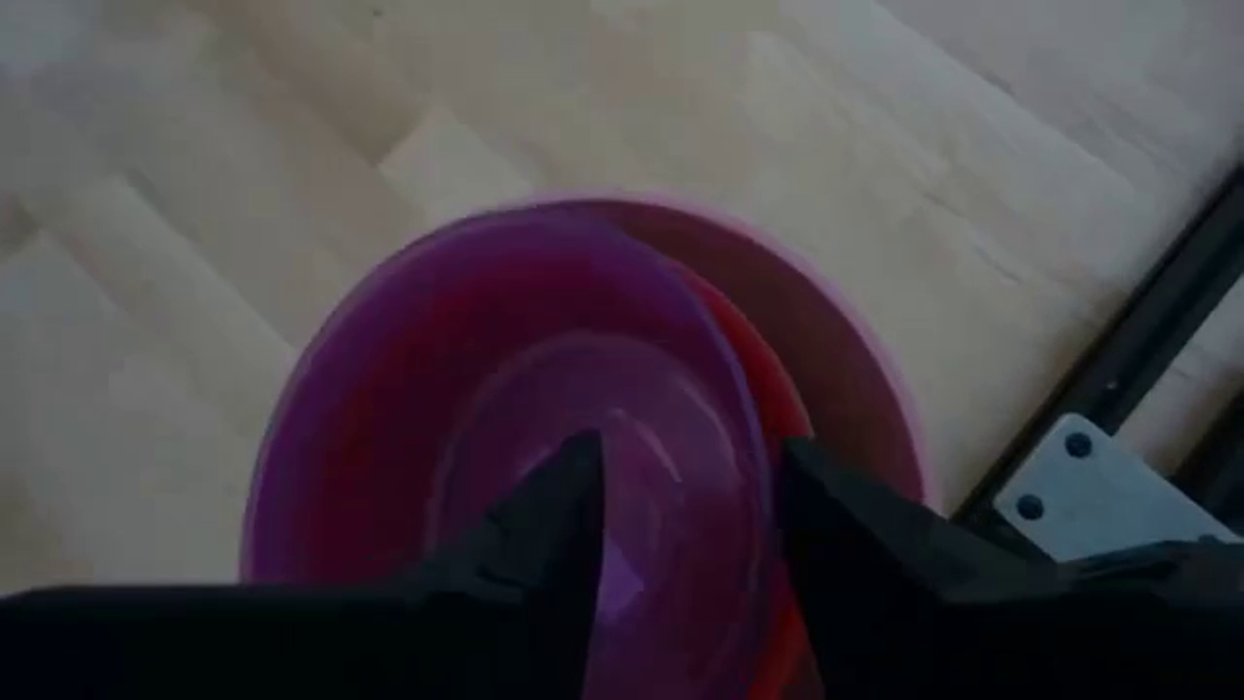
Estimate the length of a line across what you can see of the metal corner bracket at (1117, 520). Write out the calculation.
Physical span ≈ 4.2 cm
Edges: (1089, 557), (1156, 471)
Span in the image = sqrt((1156 - 1089)^2 + (557 - 471)^2) = 109 px
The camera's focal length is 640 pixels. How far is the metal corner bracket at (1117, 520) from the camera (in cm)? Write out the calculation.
Depth = focal length * physical span / span in the image = 640 * 4.2 / 109 = 24.7 cm
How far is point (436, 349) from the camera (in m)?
0.13
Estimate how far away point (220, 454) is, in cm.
28.3
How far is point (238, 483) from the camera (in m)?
0.28
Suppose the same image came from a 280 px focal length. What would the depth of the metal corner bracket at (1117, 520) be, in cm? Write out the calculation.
Depth = focal length * physical span / span in the image = 280 * 4.2 / 109 = 10.8 cm
